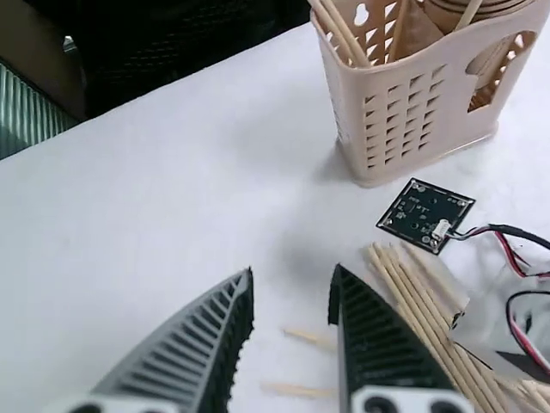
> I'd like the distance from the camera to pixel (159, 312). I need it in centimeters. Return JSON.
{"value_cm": 35.5}
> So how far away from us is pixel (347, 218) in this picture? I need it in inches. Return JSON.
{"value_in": 13.4}
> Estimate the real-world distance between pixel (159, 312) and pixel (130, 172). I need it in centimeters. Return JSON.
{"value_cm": 16.1}
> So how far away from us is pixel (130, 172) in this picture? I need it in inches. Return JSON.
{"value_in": 16.9}
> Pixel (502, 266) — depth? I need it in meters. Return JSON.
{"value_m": 0.303}
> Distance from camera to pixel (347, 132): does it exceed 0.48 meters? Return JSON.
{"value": false}
